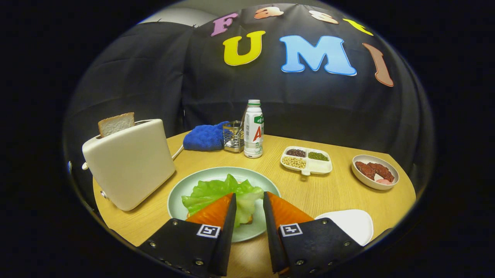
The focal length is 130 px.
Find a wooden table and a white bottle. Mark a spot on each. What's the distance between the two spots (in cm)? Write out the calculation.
Wooden table: at (332, 189), depth ≈ 23.8 cm
White bottle: at (253, 129), depth ≈ 37.7 cm
Offset across the image ≈ 25.5 cm
Depth offset = 37.7 − 23.8 = 13.9 cm
Distance = √(offset across the image² + depth offset²) = √(25.5² + 13.9²) = 29.0 cm
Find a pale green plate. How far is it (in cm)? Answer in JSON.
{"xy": [181, 189], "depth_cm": 20.2}
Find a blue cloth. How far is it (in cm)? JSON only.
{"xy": [205, 137], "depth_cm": 43.2}
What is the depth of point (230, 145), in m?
0.440
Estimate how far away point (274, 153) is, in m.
0.450
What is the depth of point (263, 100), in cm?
59.8
